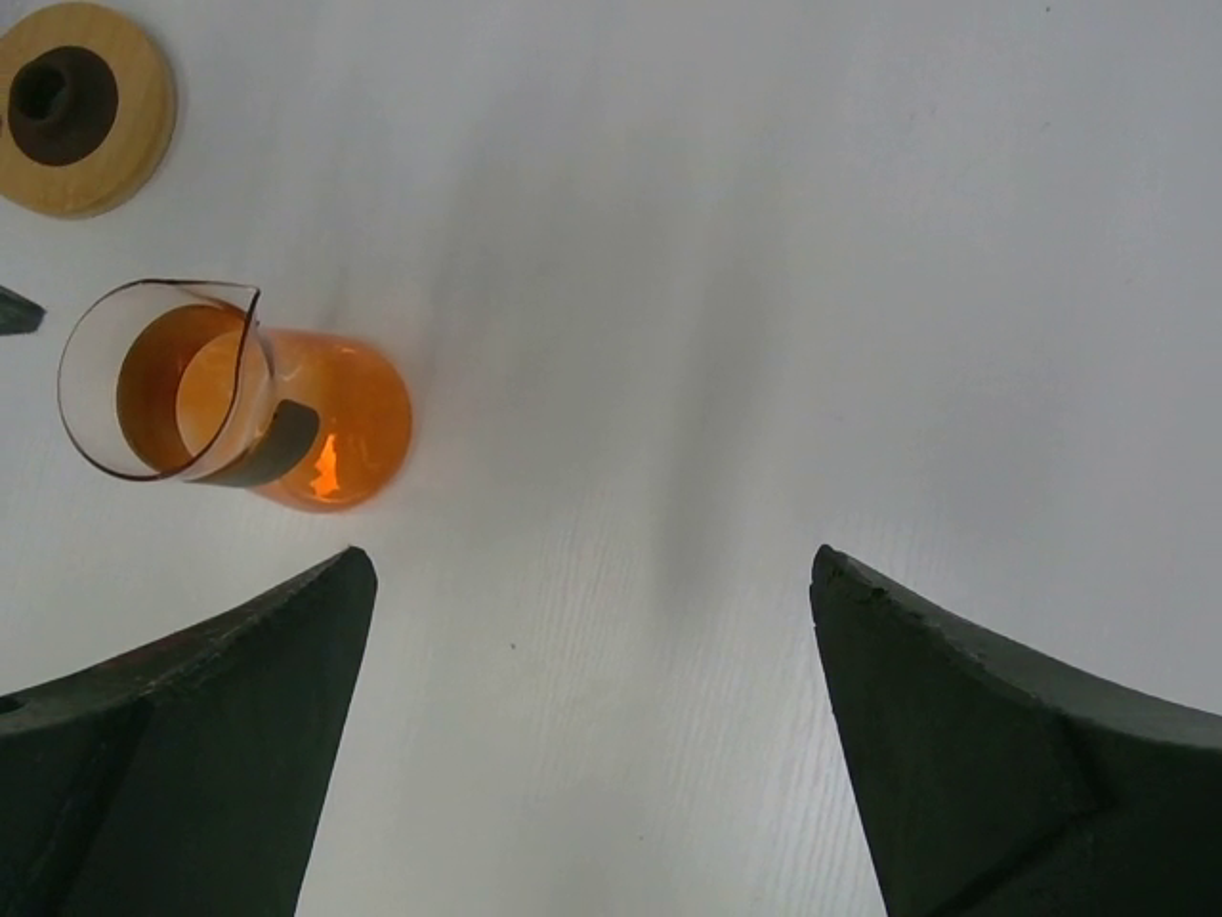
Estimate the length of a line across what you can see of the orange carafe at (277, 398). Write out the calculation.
True size ≈ 14.6 cm
Edge pixels: (61, 361), (411, 422)
Size in the image = √((411 - 61)² + (422 - 361)²) = 355 px
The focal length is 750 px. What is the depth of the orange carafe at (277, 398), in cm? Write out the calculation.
Depth = focal length × true size / size in the image = 750 × 14.6 / 355 = 30.8 cm
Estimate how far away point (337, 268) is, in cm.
39.0
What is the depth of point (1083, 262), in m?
0.335
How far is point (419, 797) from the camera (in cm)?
36.1
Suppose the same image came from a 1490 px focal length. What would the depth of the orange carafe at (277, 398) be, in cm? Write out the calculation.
Depth = focal length × true size / size in the image = 1490 × 14.6 / 355 = 61.3 cm
